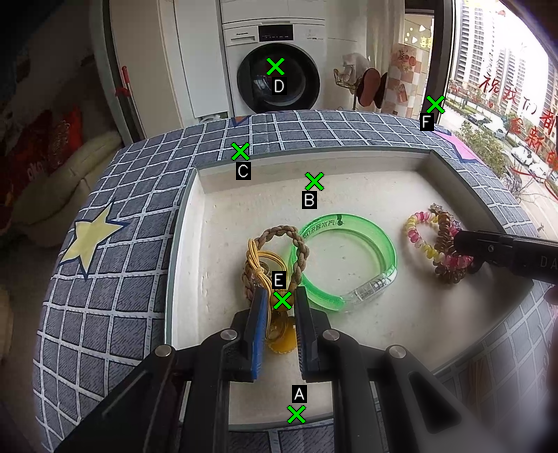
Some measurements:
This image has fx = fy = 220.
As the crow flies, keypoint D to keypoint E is 124.7cm.
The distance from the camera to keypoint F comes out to 77.0cm.
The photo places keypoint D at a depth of 89.7cm.
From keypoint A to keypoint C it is 29.4cm.
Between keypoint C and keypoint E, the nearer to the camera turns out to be keypoint E.
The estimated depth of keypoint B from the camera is 21.7cm.
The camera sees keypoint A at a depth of 9.3cm.
